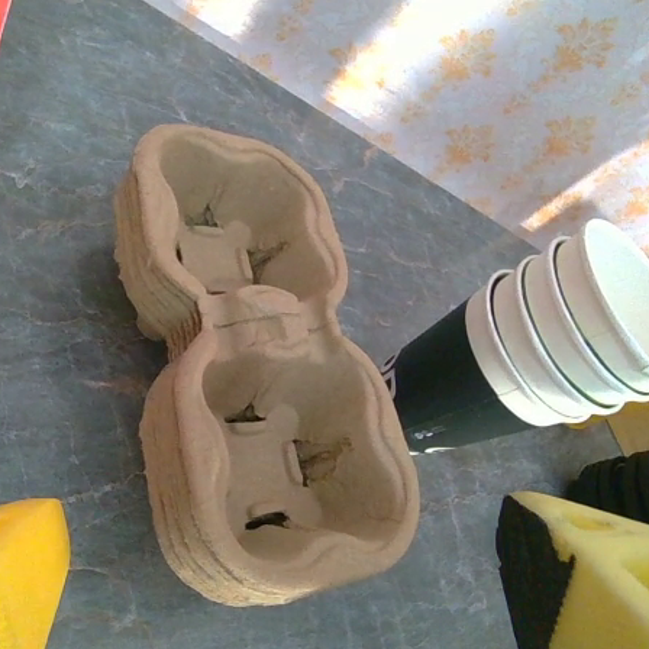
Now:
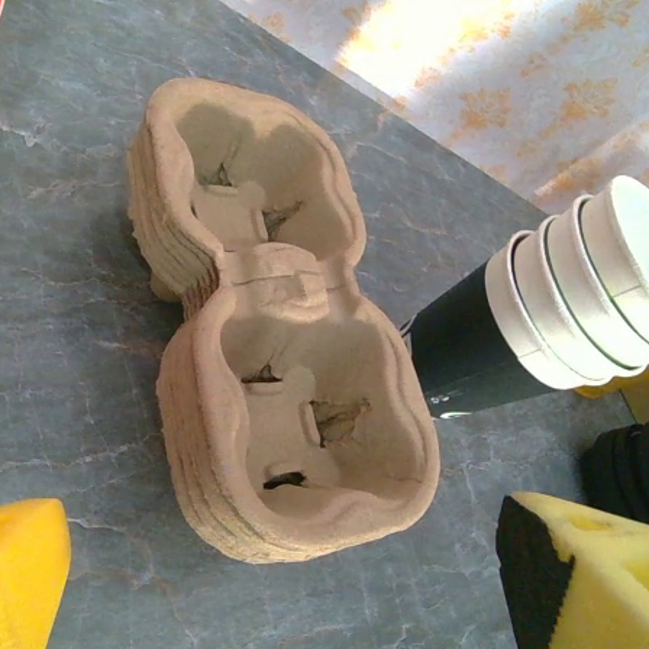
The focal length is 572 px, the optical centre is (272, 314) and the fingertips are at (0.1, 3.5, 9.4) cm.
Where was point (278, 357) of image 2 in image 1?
[261, 396]
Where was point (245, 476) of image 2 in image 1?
[224, 520]
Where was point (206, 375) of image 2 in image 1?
[187, 419]
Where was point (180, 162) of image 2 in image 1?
[165, 208]
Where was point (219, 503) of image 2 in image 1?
[199, 547]
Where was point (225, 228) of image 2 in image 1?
[210, 268]
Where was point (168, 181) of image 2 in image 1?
[153, 227]
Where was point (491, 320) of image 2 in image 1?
[472, 358]
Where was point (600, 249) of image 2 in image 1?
[574, 292]
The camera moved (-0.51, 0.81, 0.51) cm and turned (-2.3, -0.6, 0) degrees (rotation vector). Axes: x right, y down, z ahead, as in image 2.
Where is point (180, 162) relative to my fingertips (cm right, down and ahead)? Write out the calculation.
Same point in image 1: (165, 208)
Lens distortion: small
Without the rotation = (165, 208) rotated by (2.3, 0.6, 0) degrees = (170, 184)
Disparity in y = 184 − 162 = 22 px
Pixels from centre = 184 − 314 = -130 px
Depth = (focal length × move down − pixels from centre × move ahead) / disparity = (572 × 0.81 − (-130) × 0.51) / 22 = (463.32 − (-66.3)) / 22 = 529.62 / 22 = 24.1 cm
Right of the camera = (x − centre x) × depth / focal length = (180 − 272) × 24.1 / 572 = -3.9 cm
Down from the camera = (y − centre y) × depth / focal length = (162 − 314) × 24.1 / 572 = -6.4 cm
Offset = (right, down, depth) − fingertips = (-3.9, -6.4, 24.1) − (0.1, 3.5, 9.4) = (-4.0, -9.9, 14.7) cm
Is that point where the fingertips would close? no
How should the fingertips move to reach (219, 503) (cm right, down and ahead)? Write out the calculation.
Same point in image 1: (199, 547)
Lens distortion: small, but the shift is too small to rely on once the turn is undone
Depth ≈ 18.6 cm
Right of the camera = (x − centre x) × depth / focal length = (219 − 272) × 18.6 / 572 = -1.7 cm
Down from the camera = (y − centre y) × depth / focal length = (503 − 314) × 18.6 / 572 = 6.1 cm
Offset = (right, down, depth) − fingertips = (-1.7, 6.1, 18.6) − (0.1, 3.5, 9.4) = (-1.8, 2.6, 9.2) cm
Is that point where the fingertips would close? no
